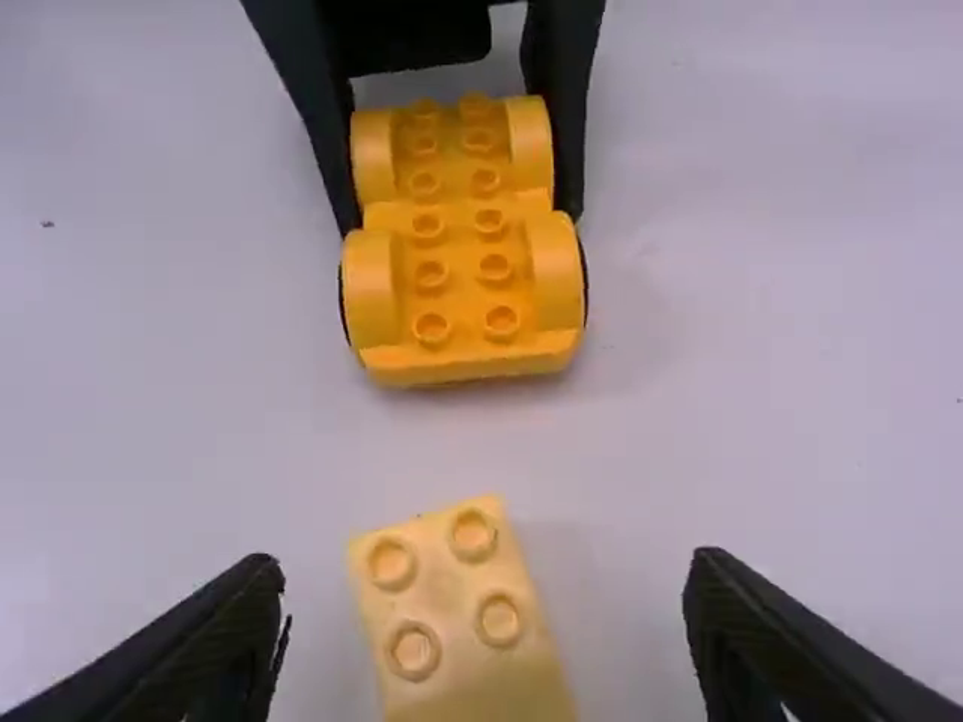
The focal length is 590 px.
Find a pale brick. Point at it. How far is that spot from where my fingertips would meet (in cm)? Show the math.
Where the fingertips would meet: pixel (487, 584), depth ≈ 9.5 cm
Pale brick: pixel (459, 630), depth ≈ 10.5 cm
Ahead = object depth − fingertip depth = 10.5 − 9.5 = 1.0 cm
Right of the fingertips ≈ -0.5 cm
Down from the fingertips ≈ 1.2 cm
Total distance = √(ahead² + right² + down²) = √(1.0² + (-0.5)² + 1.2²) = 1.6 cm
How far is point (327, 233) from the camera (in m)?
0.19
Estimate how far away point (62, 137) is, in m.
0.21
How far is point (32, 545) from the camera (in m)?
0.14
